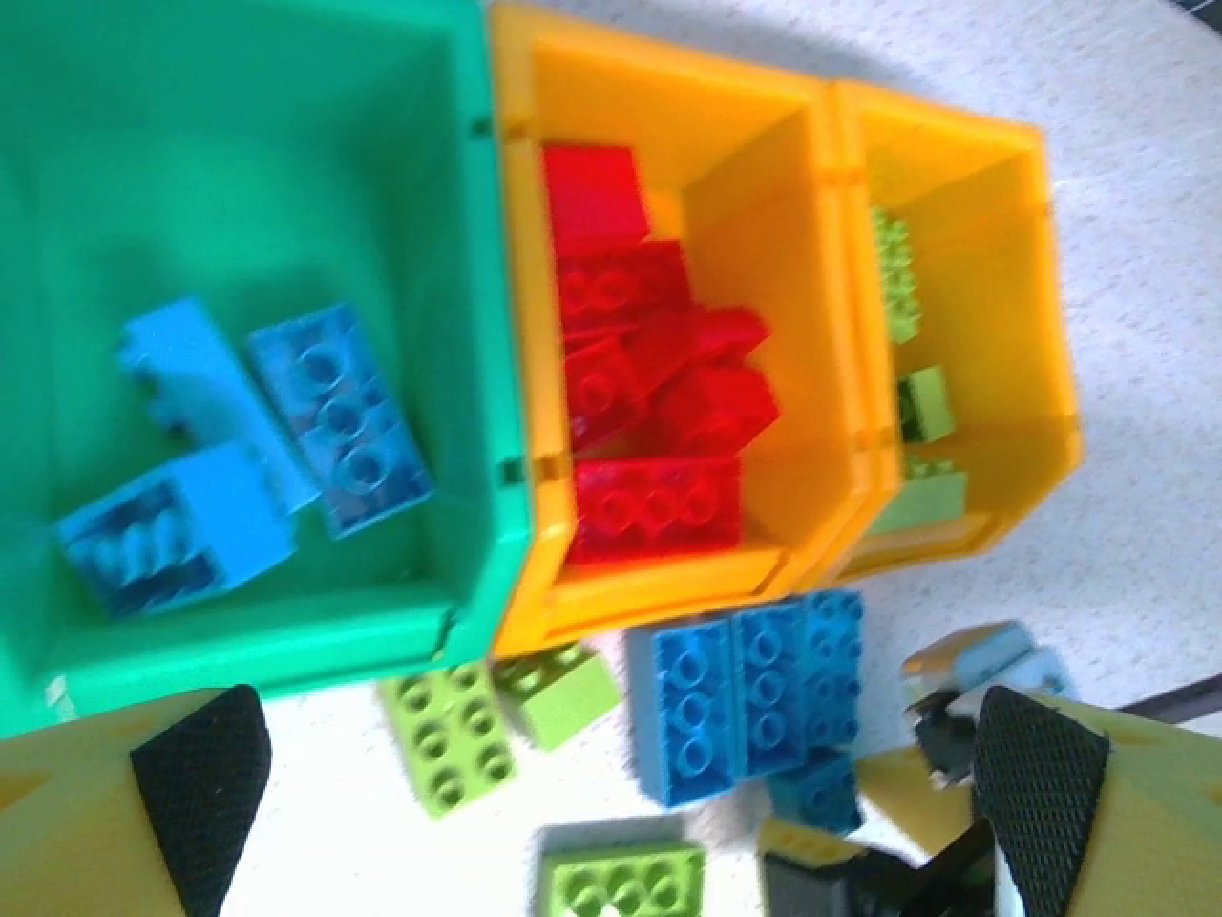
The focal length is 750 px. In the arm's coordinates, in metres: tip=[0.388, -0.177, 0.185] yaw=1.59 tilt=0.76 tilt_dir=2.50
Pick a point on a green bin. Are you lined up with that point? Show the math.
Green bin: at (273, 161)
Going straight down, the gripper lands at: (390, 626)
Error right in the picture ≈ -0.033 m
Error up in the picture ≈ 0.143 m
Picture right, in the arm's axes = (cos(yaw), sin(yaw)) = (cos(1.59), sin(1.59)) = (-0.019, 1.000)
Picture up, in the arm's axes = (-sin(yaw), cos(yaw)) = (-1.000, -0.019)
Move = error right × picture right + error up × picture up = -0.033 × (-0.019, 1.000) + 0.143 × (-1.000, -0.019) = (-0.142, -0.036) m
Target = tip + move = (0.388, -0.177) + (-0.142, -0.036) = (0.246, -0.213) m
Distance to move = √((-0.142)² + (-0.036)²) = 0.146 m
Lined up (within 0.02 m)? 0.146 ≥ 0.02, so no
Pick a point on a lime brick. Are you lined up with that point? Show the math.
Lime brick: at (447, 721)
Going straight down, the gripper lands at: (390, 626)
Error right in the picture ≈ 0.024 m
Error up in the picture ≈ -0.033 m
Picture right, in the arm's axes = (cos(yaw), sin(yaw)) = (cos(1.59), sin(1.59)) = (-0.019, 1.000)
Picture up, in the arm's axes = (-sin(yaw), cos(yaw)) = (-1.000, -0.019)
Move = error right × picture right + error up × picture up = 0.024 × (-0.019, 1.000) + (-0.033) × (-1.000, -0.019) = (0.033, 0.025) m
Target = tip + move = (0.388, -0.177) + (0.033, 0.025) = (0.421, -0.152) m
Distance to move = √(0.033² + 0.025²) = 0.041 m
Lined up (within 0.02 m)? 0.041 ≥ 0.02, so no
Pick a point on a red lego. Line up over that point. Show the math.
Red lego: at (642, 507)
Going straight down, the gripper lands at: (390, 626)
Error right in the picture ≈ 0.077 m
Error up in the picture ≈ 0.034 m
Picture right, in the arm's axes = (cos(yaw), sin(yaw)) = (cos(1.59), sin(1.59)) = (-0.019, 1.000)
Picture up, in the arm's axes = (-sin(yaw), cos(yaw)) = (-1.000, -0.019)
Move = error right × picture right + error up × picture up = 0.077 × (-0.019, 1.000) + 0.034 × (-1.000, -0.019) = (-0.035, 0.076) m
Target = tip + move = (0.388, -0.177) + (-0.035, 0.076) = (0.353, -0.101) m
Distance to move = √((-0.035)² + 0.076²) = 0.084 m
Lined up before the move (within 0.02 m)? 0.084 ≥ 0.02, so no
